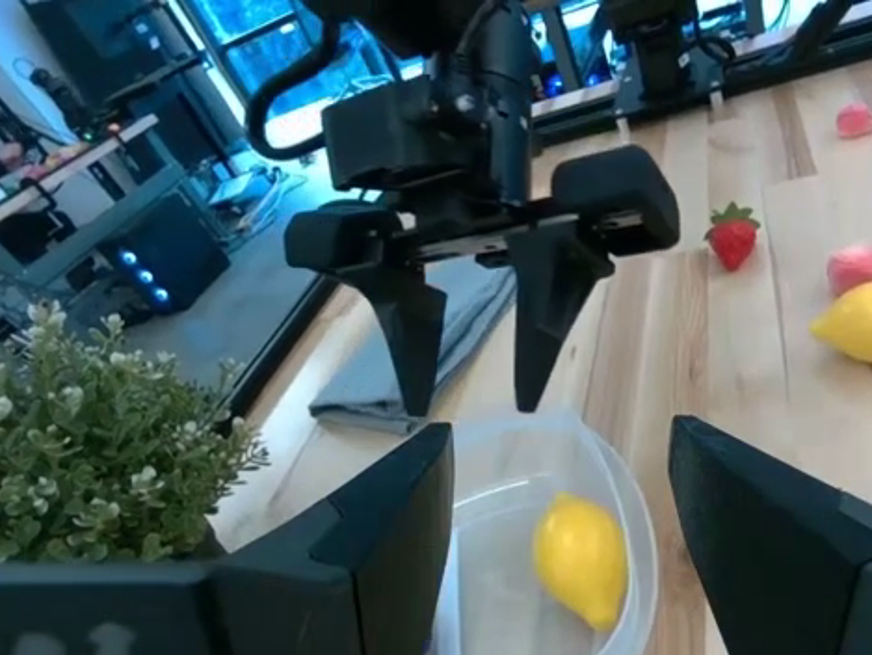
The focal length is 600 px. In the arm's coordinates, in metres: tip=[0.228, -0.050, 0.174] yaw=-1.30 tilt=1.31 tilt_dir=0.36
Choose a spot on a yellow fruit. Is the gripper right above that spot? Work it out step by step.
Yellow fruit: at (581, 561)
Going straight down, the gripper lands: below the picture
Error right in the picture ~ -0.026 m
Error up in the picture ~ 0.080 m
Picture right, in the arm's axes = (cos(yaw), sin(yaw)) = (cos(-1.30), sin(-1.30)) = (0.267, -0.964)
Picture up, in the arm's axes = (-sin(yaw), cos(yaw)) = (0.964, 0.267)
Move = error right * picture right + error up * picture up = -0.026 * (0.267, -0.964) + 0.080 * (0.964, 0.267) = (0.070, 0.046) m
New position = tip + move = (0.228, -0.050) + (0.070, 0.046) = (0.298, -0.004) m
Distance to move = sqrt(0.070**2 + 0.046**2) = 0.084 m
Lined up (within 0.02 m)? 0.084 >= 0.02, so no
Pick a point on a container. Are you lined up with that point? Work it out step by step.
Container: at (530, 456)
Going straight down, the gripper lands: below the picture
Error right in the picture ~ -0.057 m
Error up in the picture ~ 0.187 m
Picture right, in the arm's axes = (cos(yaw), sin(yaw)) = (cos(-1.30), sin(-1.30)) = (0.267, -0.964)
Picture up, in the arm's axes = (-sin(yaw), cos(yaw)) = (0.964, 0.267)
Move = error right * picture right + error up * picture up = -0.057 * (0.267, -0.964) + 0.187 * (0.964, 0.267) = (0.165, 0.105) m
New position = tip + move = (0.228, -0.050) + (0.165, 0.105) = (0.393, 0.055) m
Distance to move = sqrt(0.165**2 + 0.105**2) = 0.196 m
Lined up (within 0.02 m)? 0.196 >= 0.02, so no
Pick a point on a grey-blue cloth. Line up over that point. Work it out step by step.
Grey-blue cloth: at (357, 401)
Going straight down, the gripper lands: below the picture
Error right in the picture ~ -0.184 m
Error up in the picture ~ 0.263 m
Picture right, in the arm's axes = (cos(yaw), sin(yaw)) = (cos(-1.30), sin(-1.30)) = (0.267, -0.964)
Picture up, in the arm's axes = (-sin(yaw), cos(yaw)) = (0.964, 0.267)
Move = error right * picture right + error up * picture up = -0.184 * (0.267, -0.964) + 0.263 * (0.964, 0.267) = (0.204, 0.248) m
New position = tip + move = (0.228, -0.050) + (0.204, 0.248) = (0.432, 0.198) m
Distance to move = sqrt(0.204**2 + 0.248**2) = 0.321 m
Lined up already (within 0.02 m)? 0.321 >= 0.02, so no
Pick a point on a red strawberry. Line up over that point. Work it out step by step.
Red strawberry: at (729, 235)
Going straight down, the gripper lands: below the picture
Error right in the picture ~ 0.109 m
Error up in the picture ~ 0.321 m
Picture right, in the arm's axes = (cos(yaw), sin(yaw)) = (cos(-1.30), sin(-1.30)) = (0.267, -0.964)
Picture up, in the arm's axes = (-sin(yaw), cos(yaw)) = (0.964, 0.267)
Move = error right * picture right + error up * picture up = 0.109 * (0.267, -0.964) + 0.321 * (0.964, 0.267) = (0.339, -0.019) m
New position = tip + move = (0.228, -0.050) + (0.339, -0.019) = (0.567, -0.069) m
Distance to move = sqrt(0.339**2 + (-0.019)**2) = 0.340 m
Lined up already (within 0.02 m)? 0.340 >= 0.02, so no
